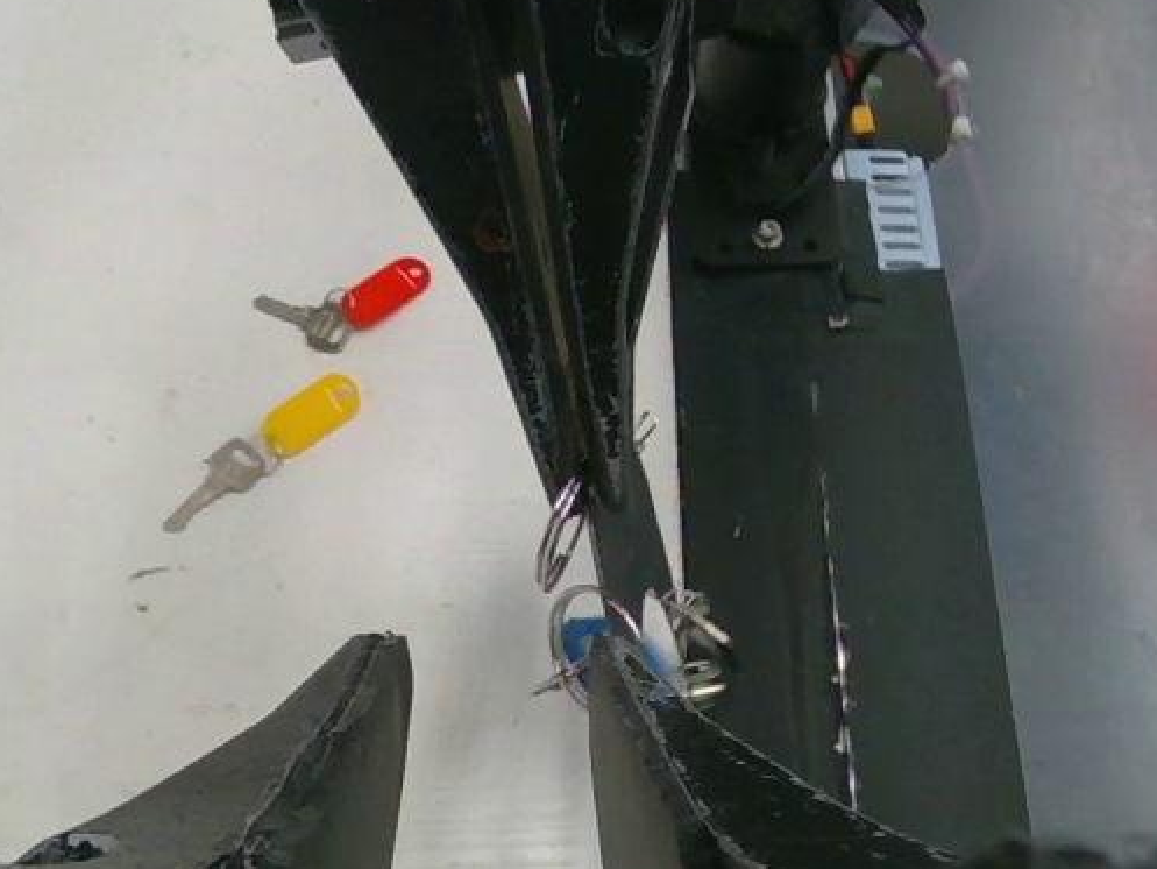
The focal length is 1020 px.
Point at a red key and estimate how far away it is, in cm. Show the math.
Position in the image: (385, 292)
Opposite edges: (345, 318), (424, 265)
Size in pixels = √((424 - 345)² + (318 - 265)²) = 95 px
Actual size ≈ 4.4 cm
Depth = focal length × actual size / size in pixels = 1020 × 4.4 / 95 = 47.2 cm
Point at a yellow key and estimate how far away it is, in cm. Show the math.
Position in the image: (308, 418)
Opposite edges: (268, 443), (355, 385)
Size in pixels = √((355 - 268)² + (443 - 385)²) = 105 px
Actual size ≈ 4.5 cm
Depth = focal length × actual size / size in pixels = 1020 × 4.5 / 105 = 43.7 cm
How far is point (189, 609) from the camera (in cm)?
41.2
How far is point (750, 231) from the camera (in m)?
0.466
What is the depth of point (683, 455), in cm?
42.8
